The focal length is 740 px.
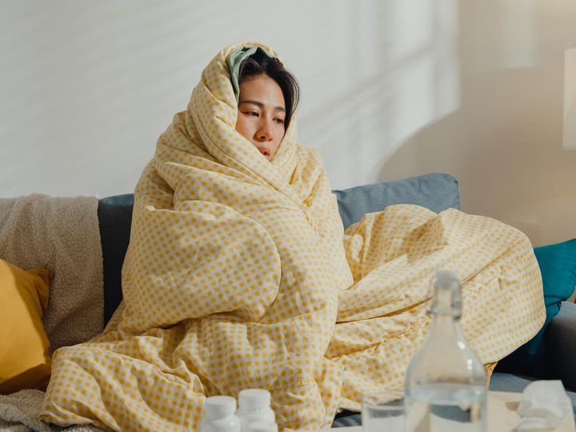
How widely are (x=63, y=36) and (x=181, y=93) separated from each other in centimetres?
40

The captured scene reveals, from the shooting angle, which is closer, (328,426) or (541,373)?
(328,426)

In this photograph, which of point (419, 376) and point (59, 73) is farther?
point (59, 73)

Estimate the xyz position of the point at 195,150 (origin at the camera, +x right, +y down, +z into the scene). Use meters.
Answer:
(-0.23, -0.16, 1.84)

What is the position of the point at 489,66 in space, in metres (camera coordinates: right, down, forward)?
(0.73, -0.54, 2.71)

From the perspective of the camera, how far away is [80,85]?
226cm

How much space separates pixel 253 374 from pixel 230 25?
1346mm

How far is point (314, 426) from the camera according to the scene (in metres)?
1.44

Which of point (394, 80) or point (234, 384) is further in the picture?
point (394, 80)

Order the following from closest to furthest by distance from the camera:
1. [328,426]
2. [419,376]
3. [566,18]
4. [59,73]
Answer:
[419,376] < [328,426] < [59,73] < [566,18]

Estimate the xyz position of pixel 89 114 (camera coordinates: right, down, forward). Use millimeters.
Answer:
(-621, -319, 2275)

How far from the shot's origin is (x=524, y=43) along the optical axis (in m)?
2.72

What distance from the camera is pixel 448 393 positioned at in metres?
0.83

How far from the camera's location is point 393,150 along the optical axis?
2.65 metres

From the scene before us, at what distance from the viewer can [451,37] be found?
268cm

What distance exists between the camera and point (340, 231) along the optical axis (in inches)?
75.8

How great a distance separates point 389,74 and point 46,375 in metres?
1.58

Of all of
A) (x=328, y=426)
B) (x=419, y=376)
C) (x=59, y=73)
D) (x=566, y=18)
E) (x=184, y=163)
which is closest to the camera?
(x=419, y=376)

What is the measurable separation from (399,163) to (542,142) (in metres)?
0.55

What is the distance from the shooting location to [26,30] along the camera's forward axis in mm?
2193

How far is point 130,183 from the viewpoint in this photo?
233 cm

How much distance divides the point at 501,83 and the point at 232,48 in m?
1.19

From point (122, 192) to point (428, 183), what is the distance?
0.96 meters
